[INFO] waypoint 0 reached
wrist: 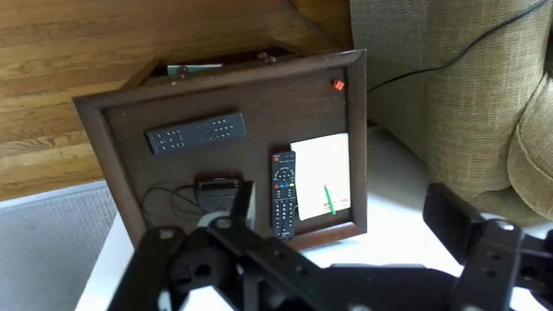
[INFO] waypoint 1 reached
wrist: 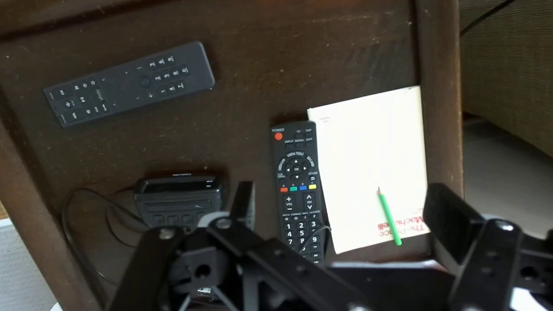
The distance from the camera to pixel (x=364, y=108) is 34.8 cm.
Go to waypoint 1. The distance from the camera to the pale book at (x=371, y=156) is 36.3 cm.
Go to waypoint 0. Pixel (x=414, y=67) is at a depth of 89.4 cm.
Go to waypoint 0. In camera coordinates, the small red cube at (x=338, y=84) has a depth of 62.0 cm.
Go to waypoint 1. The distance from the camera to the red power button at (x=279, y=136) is 33.6 cm.
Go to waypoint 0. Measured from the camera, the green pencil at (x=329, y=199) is 71.0 cm away.
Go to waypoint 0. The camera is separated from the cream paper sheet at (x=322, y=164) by 67.5 cm.
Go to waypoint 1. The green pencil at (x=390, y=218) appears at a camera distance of 38.0 cm.
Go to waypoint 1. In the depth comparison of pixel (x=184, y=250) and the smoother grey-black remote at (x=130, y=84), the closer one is pixel (x=184, y=250).
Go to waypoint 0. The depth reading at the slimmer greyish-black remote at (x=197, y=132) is 58.9 cm.
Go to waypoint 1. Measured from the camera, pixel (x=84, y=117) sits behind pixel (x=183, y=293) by 22.9 cm.
